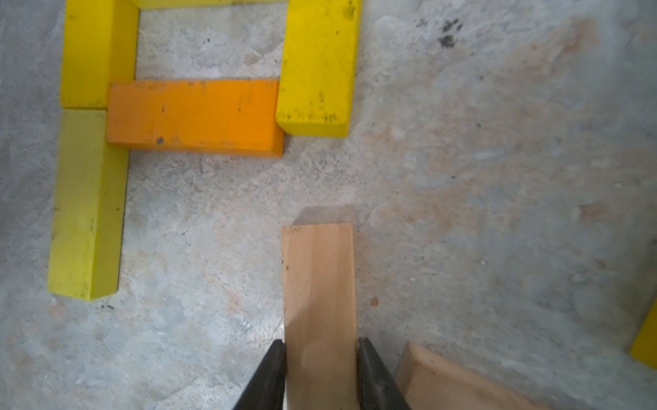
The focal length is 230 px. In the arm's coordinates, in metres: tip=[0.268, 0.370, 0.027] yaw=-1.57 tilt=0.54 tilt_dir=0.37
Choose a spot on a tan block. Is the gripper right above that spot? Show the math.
Tan block: pixel (319, 284)
Spot straight below the gripper: (319, 348)
Error right in the picture: about 0.000 m
Error up in the picture: about 0.025 m
Picture right, in the arm's axes = (cos(yaw), sin(yaw)) = (cos(-1.57), sin(-1.57)) = (0.001, -1.000)
Picture up, in the arm's axes = (-sin(yaw), cos(yaw)) = (1.000, 0.001)
Move = error right * picture right + error up * picture up = 0.000 * (0.001, -1.000) + 0.025 * (1.000, 0.001) = (0.025, 0.000) m
Goal = tip + move = (0.268, 0.370) + (0.025, 0.000) = (0.293, 0.370) m
Length of the move = sqrt(0.025^2 + 0.000^2) = 0.025 m
Lined up (within 0.02 m)? 0.025 >= 0.02, so no
